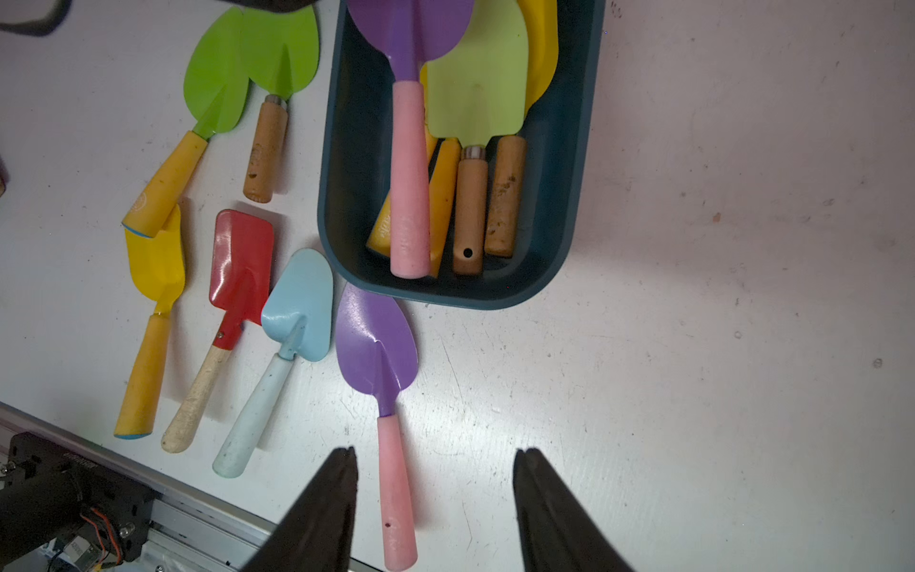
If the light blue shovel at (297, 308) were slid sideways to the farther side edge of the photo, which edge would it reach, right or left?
right
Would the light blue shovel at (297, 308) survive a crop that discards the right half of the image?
yes
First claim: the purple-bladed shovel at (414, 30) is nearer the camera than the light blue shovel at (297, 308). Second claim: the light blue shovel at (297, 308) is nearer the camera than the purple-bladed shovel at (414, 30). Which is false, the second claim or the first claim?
the second claim
